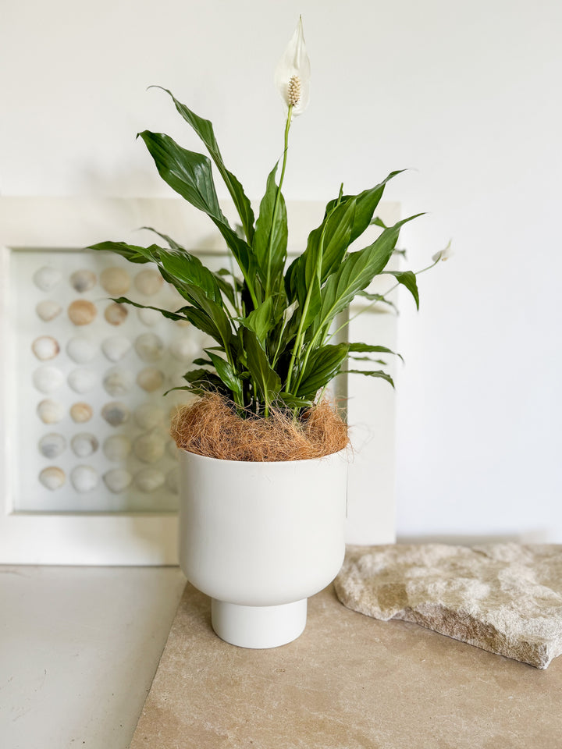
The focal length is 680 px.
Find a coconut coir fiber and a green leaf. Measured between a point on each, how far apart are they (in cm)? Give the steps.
Coconut coir fiber: at (257, 432), depth ≈ 63.4 cm
Green leaf: at (197, 189), depth ≈ 65.0 cm
Offset across the image ≈ 23.9 cm
Depth offset = 65.0 - 63.4 = 1.6 cm
Total distance = √(offset across the image² + depth offset²) = √(23.9² + 1.6²) = 24.0 cm
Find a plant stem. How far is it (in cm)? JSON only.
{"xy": [278, 201], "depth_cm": 65.2}
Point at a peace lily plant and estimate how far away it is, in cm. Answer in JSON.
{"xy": [261, 286], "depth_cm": 70.7}
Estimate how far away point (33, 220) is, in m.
0.847
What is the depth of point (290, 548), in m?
0.635
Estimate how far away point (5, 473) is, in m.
0.870
